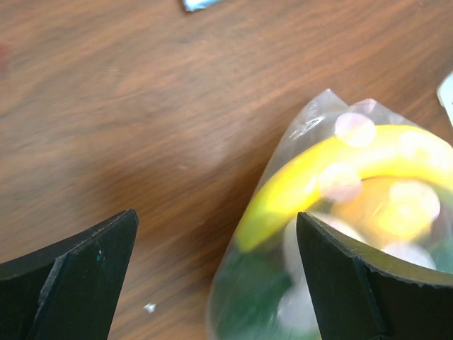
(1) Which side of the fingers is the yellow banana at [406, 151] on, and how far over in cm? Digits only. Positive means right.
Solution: 11.1
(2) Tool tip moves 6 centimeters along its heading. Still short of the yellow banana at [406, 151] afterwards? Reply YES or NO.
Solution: NO
